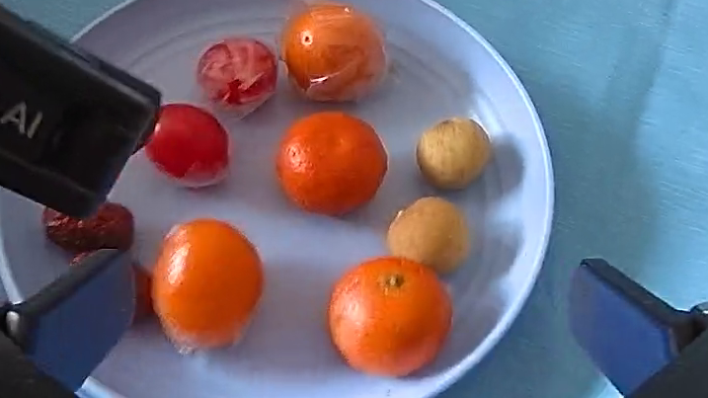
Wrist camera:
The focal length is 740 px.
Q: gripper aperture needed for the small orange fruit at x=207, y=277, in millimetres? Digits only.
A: 35
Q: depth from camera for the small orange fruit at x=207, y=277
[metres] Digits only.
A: 0.216
